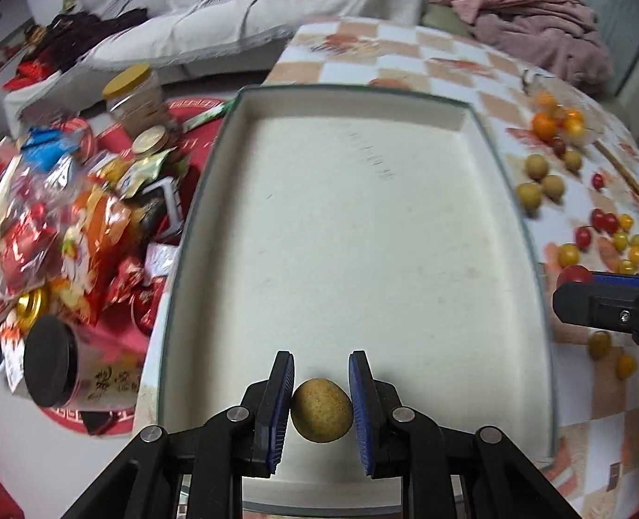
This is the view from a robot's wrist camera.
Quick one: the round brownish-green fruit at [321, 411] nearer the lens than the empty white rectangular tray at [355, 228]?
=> Yep
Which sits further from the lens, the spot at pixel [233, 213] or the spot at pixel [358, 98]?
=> The spot at pixel [358, 98]
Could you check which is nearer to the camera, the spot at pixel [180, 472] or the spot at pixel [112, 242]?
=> The spot at pixel [180, 472]
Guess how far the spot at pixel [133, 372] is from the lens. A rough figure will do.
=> Roughly 27 cm
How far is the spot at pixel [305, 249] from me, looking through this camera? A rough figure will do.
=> Roughly 18 cm
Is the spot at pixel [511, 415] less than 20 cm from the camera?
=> Yep
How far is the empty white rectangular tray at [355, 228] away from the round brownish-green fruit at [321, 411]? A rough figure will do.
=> Roughly 12 cm
